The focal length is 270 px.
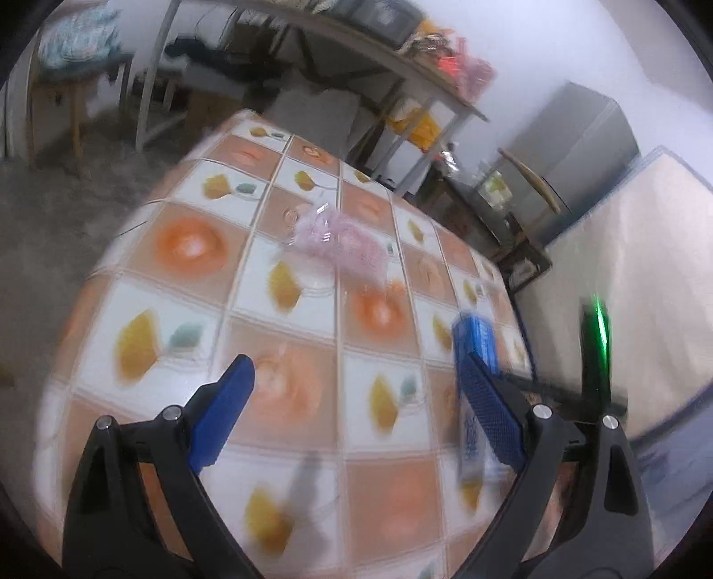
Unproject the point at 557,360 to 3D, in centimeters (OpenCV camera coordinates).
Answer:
(118.2, 45.9, 126.6)

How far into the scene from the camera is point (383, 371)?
0.789 ft

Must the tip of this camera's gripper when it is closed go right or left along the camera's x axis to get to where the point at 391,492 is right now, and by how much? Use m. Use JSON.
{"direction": "right", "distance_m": 0.026}

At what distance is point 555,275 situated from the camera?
59.18 inches

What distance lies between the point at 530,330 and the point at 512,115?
165.4 centimetres

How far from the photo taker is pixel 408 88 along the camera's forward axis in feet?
5.282

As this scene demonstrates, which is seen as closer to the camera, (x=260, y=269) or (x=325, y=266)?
(x=260, y=269)

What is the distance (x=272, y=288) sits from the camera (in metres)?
0.227

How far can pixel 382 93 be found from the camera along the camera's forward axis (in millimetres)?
1359

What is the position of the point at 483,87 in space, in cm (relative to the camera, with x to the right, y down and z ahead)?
(43.3, -68.4, 69.5)

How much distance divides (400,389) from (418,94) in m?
2.090

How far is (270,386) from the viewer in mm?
176

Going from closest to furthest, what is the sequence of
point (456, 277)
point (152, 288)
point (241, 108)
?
point (152, 288)
point (456, 277)
point (241, 108)

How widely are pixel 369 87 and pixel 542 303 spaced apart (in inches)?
69.45

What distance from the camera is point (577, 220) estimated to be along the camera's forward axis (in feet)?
4.828

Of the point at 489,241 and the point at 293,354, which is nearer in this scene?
the point at 293,354

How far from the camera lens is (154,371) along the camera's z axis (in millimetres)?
131

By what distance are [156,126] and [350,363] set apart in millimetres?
1417

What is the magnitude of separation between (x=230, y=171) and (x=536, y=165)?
1.976 metres

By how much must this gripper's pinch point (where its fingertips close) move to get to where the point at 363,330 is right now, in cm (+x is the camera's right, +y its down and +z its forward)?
(0.4, 1.0, 12.6)

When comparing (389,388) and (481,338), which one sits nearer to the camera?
(389,388)

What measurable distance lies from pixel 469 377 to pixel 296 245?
22.0cm

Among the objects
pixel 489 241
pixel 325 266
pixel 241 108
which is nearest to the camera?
pixel 325 266

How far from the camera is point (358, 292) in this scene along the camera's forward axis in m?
0.284

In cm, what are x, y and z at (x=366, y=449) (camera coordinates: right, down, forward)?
(0.6, 12.8, 18.4)

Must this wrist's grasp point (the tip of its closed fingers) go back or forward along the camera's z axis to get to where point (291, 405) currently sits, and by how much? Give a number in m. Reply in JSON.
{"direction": "forward", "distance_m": 0.046}

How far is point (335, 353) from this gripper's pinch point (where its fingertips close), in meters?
0.099
